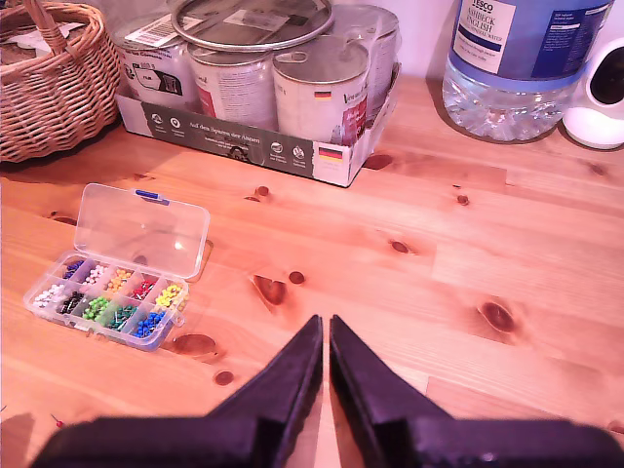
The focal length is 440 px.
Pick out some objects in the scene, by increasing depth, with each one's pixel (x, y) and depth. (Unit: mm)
1. clear plastic organizer box: [124, 282], 393 mm
2. tin can: [321, 91], 422 mm
3. tin can: [233, 87], 461 mm
4. large plastic water bottle: [514, 67], 464 mm
5. cardboard tray: [333, 164], 470 mm
6. tin can: [156, 66], 486 mm
7. tin can: [376, 27], 490 mm
8. wicker basket: [59, 99], 491 mm
9. white camera: [595, 119], 513 mm

